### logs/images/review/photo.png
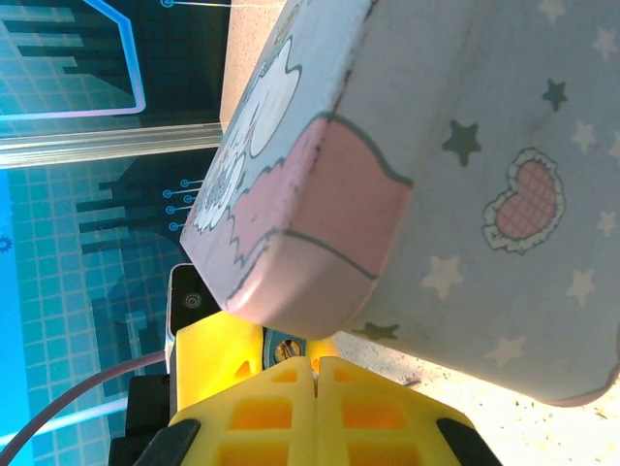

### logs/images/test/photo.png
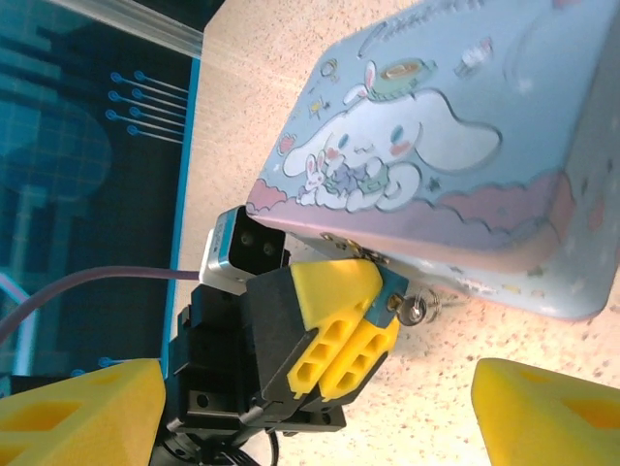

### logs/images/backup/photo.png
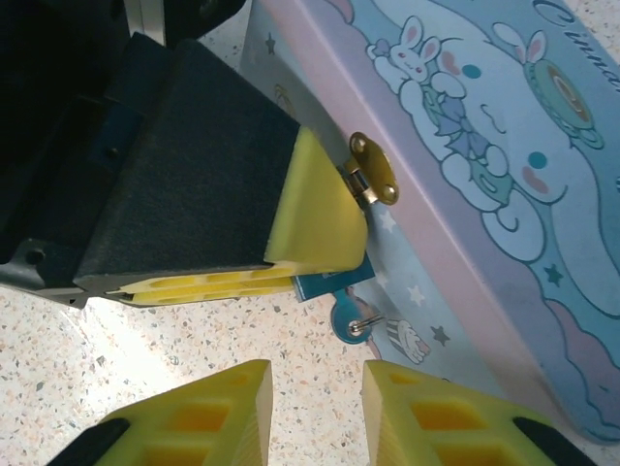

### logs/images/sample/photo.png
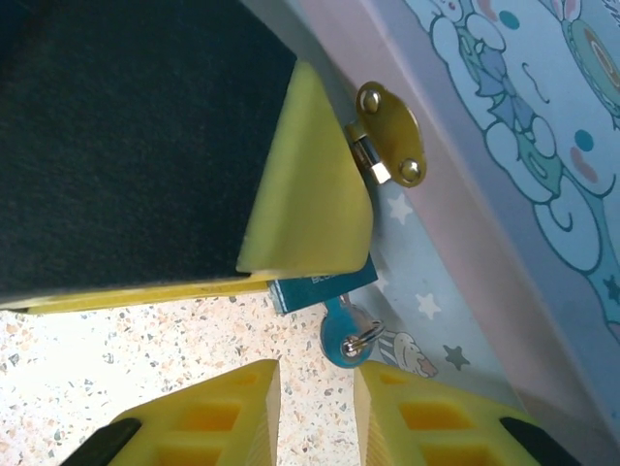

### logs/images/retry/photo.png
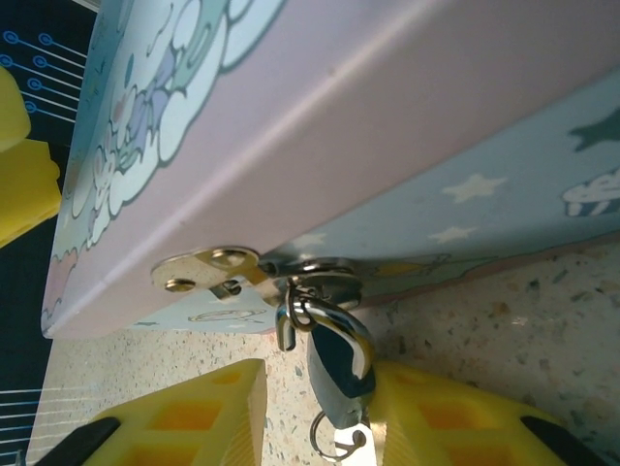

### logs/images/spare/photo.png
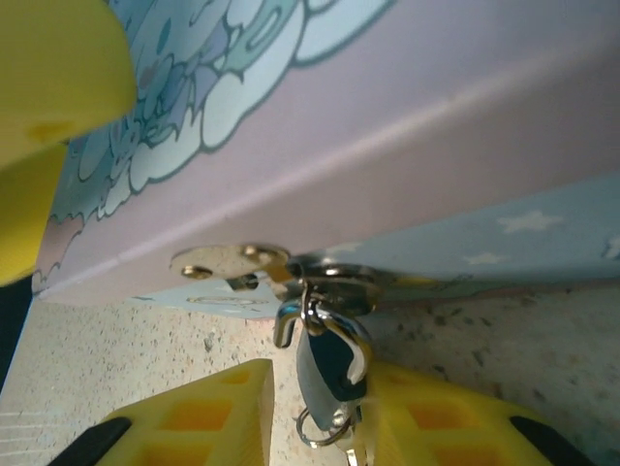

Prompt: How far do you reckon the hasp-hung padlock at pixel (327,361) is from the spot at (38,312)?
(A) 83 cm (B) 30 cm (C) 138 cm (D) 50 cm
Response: (D) 50 cm

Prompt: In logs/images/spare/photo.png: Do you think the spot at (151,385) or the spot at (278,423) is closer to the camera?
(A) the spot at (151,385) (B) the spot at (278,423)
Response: (B) the spot at (278,423)

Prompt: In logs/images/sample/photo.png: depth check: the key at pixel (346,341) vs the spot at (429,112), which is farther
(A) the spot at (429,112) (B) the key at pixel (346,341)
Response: (B) the key at pixel (346,341)

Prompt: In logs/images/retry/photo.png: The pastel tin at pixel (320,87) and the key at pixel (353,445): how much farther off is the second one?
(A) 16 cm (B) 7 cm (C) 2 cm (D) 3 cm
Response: (B) 7 cm

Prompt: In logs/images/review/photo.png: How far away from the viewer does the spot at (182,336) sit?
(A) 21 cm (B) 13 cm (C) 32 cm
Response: (B) 13 cm

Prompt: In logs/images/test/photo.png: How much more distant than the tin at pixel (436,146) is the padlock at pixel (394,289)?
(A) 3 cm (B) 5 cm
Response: (A) 3 cm

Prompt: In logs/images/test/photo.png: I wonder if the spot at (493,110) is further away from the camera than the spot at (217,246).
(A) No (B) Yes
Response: (A) No

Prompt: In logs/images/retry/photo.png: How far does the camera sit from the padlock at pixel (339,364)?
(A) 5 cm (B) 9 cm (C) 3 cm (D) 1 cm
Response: (B) 9 cm

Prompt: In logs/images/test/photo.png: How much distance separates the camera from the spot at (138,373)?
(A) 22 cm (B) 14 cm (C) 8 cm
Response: (C) 8 cm

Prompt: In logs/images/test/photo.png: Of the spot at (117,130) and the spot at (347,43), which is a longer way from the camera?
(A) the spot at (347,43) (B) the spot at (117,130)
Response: (B) the spot at (117,130)

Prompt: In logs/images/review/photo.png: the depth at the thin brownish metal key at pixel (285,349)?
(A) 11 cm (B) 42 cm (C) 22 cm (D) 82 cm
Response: (A) 11 cm

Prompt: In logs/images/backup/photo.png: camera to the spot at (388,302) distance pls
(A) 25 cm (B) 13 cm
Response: (B) 13 cm

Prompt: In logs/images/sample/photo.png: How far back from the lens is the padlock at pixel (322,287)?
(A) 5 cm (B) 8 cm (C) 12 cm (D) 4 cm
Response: (B) 8 cm

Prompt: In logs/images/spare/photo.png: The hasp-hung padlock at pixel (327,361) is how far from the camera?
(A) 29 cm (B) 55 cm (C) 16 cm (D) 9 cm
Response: (D) 9 cm

